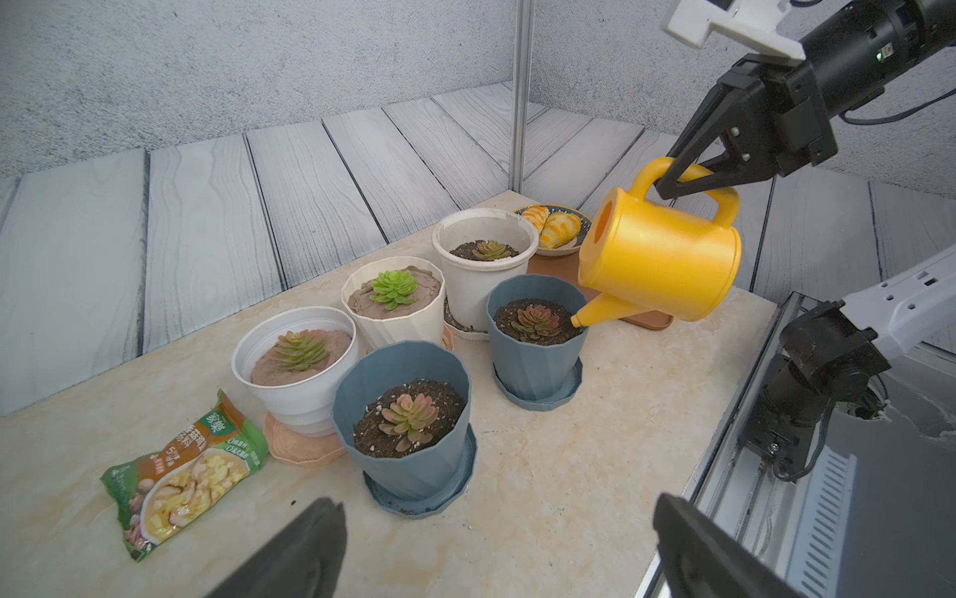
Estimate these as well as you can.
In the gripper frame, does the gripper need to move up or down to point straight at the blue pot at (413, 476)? Down.
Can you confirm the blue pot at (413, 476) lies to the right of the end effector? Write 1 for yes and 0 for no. 0
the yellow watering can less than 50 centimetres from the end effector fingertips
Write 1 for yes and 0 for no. 1
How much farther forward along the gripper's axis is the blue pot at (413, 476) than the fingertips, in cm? 15.6 centimetres.
